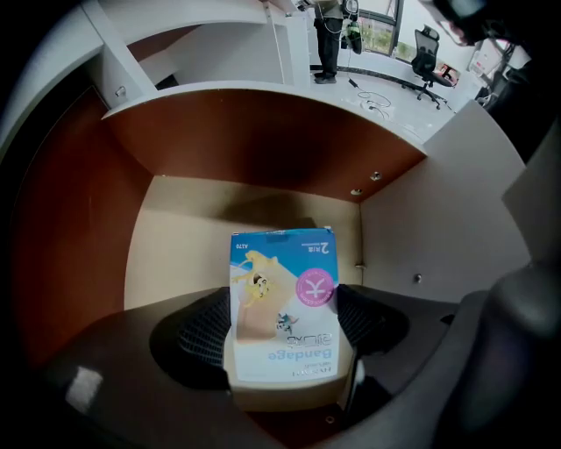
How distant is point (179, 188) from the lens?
0.440ft

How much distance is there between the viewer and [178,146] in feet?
0.297

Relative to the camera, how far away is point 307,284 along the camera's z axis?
3.00 inches

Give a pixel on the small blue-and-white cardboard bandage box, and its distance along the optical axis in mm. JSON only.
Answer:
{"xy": [282, 302], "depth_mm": 75}

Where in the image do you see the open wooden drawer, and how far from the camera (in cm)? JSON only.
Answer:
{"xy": [181, 237], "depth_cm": 12.7}

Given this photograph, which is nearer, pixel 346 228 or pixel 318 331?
pixel 318 331

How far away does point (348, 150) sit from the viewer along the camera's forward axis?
0.292 feet

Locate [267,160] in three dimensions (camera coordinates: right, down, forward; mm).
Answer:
(-13, -55, 110)

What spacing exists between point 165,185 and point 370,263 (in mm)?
273

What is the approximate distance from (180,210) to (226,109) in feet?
0.399

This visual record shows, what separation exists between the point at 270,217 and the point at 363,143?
0.111 metres

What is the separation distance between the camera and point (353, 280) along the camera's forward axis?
14.7 centimetres

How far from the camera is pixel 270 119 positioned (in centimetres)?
7.3

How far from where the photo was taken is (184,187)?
0.444 feet

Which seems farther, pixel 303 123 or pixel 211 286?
pixel 211 286

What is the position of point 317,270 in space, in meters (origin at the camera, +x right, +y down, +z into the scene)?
(0.021, 0.029, 0.076)

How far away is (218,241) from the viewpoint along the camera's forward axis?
13.2 cm

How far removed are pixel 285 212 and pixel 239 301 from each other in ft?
0.331

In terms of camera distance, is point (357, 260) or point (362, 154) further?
point (357, 260)
